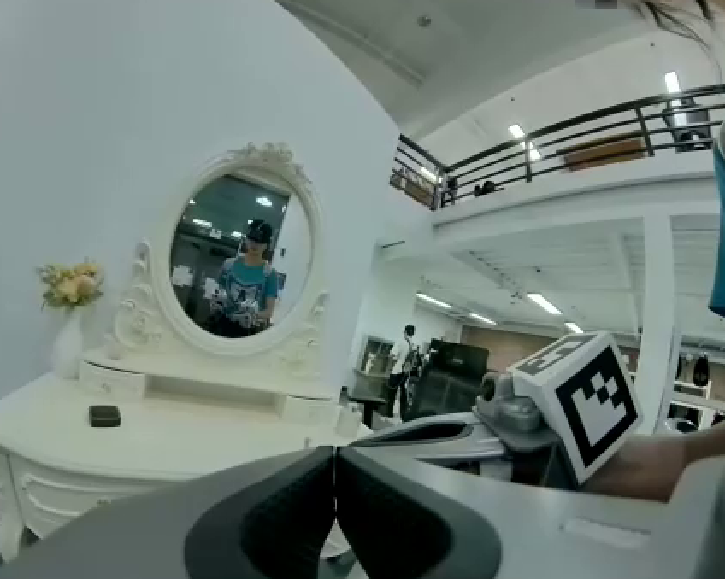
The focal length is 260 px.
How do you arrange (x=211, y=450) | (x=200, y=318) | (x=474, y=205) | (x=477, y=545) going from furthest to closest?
(x=474, y=205)
(x=200, y=318)
(x=211, y=450)
(x=477, y=545)

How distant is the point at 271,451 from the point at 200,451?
0.154 m

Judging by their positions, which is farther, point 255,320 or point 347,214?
point 347,214

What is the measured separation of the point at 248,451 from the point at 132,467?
0.236m

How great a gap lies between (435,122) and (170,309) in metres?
3.788

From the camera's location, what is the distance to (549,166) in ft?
8.092

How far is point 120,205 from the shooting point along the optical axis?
0.569 metres

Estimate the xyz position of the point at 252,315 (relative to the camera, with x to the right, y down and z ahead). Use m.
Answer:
(-0.361, 0.079, 0.795)

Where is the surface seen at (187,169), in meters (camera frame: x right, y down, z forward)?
(-0.527, -0.389, 0.671)

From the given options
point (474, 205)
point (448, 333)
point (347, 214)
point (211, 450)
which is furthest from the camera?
point (448, 333)

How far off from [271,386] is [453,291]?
4458mm

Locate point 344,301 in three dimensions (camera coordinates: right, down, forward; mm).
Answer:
(-66, 44, 962)

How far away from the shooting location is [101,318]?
0.536 meters

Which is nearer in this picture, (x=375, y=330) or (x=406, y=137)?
(x=406, y=137)

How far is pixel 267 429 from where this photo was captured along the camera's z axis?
0.581 m

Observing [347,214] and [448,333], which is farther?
[448,333]

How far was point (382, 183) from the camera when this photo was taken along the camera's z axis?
42.97 inches

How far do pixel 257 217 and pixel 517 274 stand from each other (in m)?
4.171

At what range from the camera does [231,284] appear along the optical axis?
2.518 feet

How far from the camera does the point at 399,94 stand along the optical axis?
295.3cm

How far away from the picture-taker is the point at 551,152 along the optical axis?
2.500m

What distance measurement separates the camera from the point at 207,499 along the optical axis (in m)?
0.051

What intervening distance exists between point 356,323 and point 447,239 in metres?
2.629
